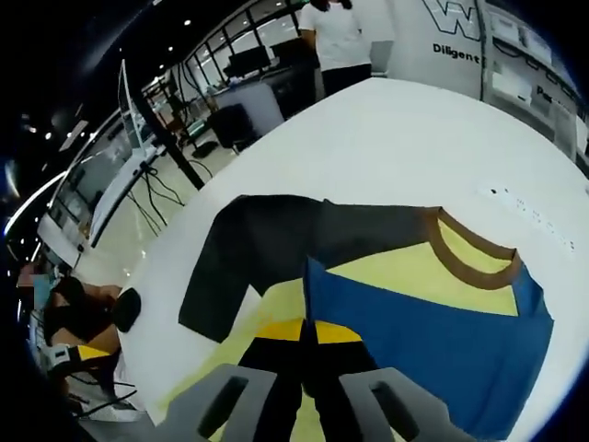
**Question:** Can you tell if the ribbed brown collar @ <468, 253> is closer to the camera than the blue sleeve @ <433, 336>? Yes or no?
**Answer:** no

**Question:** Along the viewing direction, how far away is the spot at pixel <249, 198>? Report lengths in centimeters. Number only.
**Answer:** 23.9

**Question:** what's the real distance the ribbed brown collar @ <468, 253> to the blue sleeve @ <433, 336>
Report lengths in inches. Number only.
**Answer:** 3.8

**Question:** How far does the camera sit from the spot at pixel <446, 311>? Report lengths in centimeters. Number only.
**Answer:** 12.9

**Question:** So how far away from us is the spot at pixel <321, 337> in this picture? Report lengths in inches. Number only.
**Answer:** 3.4

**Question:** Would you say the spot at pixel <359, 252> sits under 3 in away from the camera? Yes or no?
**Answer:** no

